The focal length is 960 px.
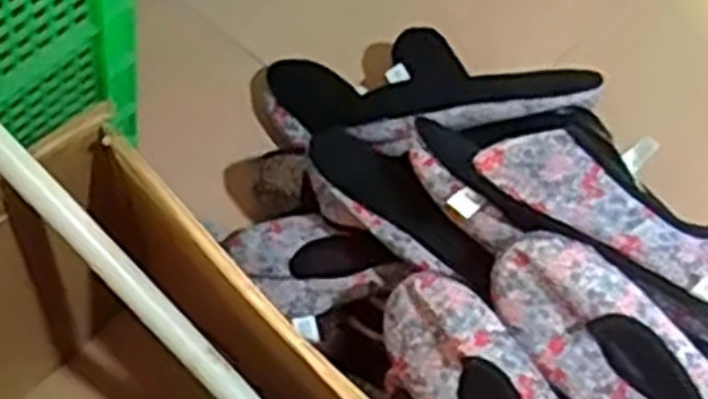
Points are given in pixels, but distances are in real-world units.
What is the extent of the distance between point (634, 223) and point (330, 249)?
10.21 inches

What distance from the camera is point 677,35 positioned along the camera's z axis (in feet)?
3.928

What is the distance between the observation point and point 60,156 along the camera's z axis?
26.39 inches

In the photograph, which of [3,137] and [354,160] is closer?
[3,137]

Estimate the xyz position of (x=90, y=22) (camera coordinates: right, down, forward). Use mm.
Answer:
(-198, -133, 700)

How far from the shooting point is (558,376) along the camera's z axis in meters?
0.743

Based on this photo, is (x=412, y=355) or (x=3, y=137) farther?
(x=412, y=355)

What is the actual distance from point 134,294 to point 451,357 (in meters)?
0.252

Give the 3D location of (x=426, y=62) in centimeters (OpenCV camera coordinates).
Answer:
(7.3, -14.5, 103.8)

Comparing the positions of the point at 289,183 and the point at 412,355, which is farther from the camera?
the point at 289,183

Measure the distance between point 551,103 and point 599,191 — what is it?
244 millimetres

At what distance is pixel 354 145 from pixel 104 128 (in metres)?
0.243

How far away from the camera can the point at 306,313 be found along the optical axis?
871 mm

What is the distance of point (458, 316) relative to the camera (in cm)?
75.1

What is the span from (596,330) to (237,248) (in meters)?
0.324

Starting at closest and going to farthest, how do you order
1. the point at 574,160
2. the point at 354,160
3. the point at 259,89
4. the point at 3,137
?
1. the point at 3,137
2. the point at 574,160
3. the point at 354,160
4. the point at 259,89

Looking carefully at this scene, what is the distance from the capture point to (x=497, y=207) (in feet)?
2.569

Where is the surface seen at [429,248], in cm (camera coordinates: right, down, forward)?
(6.0, 4.1, 81.3)

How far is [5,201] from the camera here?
0.659m

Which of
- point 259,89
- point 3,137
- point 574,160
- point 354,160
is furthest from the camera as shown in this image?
point 259,89

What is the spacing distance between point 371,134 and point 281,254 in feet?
0.518

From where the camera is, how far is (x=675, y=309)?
32.53 inches

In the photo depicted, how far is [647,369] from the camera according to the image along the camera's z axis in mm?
723
